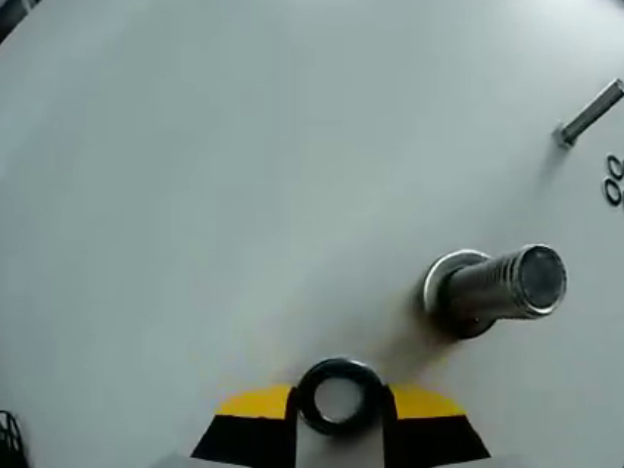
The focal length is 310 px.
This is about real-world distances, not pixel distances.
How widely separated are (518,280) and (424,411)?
4.7 centimetres

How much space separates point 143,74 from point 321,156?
0.153m

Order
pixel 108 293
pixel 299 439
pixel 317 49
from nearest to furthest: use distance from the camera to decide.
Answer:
pixel 299 439 < pixel 108 293 < pixel 317 49

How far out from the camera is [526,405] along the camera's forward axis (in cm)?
10.7

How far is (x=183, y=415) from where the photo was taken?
0.401ft

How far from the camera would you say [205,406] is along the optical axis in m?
0.123

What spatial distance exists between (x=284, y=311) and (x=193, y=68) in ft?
0.532

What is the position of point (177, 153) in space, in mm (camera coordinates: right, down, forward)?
(-74, -44, 156)

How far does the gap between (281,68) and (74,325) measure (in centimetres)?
19.5

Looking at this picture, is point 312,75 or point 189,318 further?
point 312,75

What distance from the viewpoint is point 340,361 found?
0.397ft

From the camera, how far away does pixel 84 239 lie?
0.150 meters

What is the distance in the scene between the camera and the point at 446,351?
0.391 feet

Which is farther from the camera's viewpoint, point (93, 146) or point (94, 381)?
point (93, 146)

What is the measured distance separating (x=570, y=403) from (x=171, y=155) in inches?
10.10

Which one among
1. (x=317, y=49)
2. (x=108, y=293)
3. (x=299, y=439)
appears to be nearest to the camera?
(x=299, y=439)

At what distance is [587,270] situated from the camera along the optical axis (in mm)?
118

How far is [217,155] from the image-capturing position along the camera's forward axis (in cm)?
15.3

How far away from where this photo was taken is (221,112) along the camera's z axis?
0.524 feet

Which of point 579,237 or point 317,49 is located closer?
point 579,237

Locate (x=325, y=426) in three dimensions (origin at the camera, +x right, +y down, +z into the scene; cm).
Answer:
(0.5, 8.2, 11.5)

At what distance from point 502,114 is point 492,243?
0.080 metres

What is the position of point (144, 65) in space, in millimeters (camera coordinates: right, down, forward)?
(-125, -125, 182)
